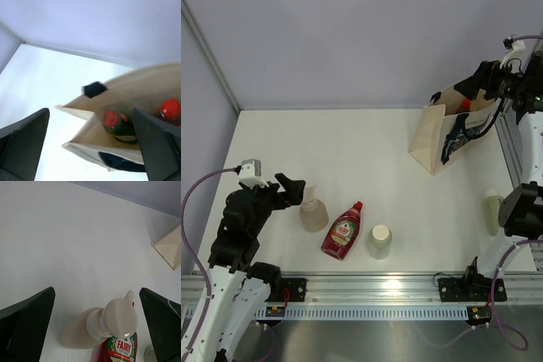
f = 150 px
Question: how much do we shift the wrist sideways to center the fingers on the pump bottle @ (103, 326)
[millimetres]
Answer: Right by 7 millimeters

